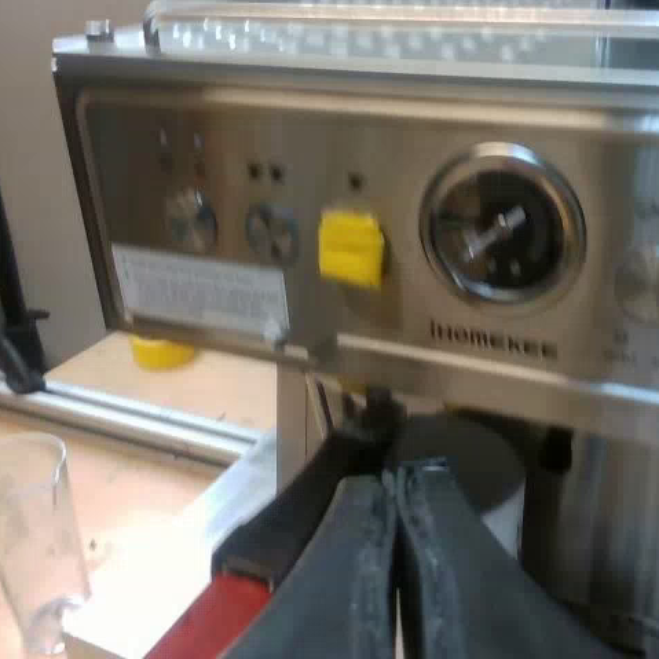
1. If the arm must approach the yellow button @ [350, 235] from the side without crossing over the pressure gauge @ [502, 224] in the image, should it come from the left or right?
Left
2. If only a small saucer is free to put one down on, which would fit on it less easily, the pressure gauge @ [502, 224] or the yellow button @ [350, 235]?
The pressure gauge
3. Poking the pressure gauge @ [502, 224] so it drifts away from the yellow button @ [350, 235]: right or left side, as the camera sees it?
Left
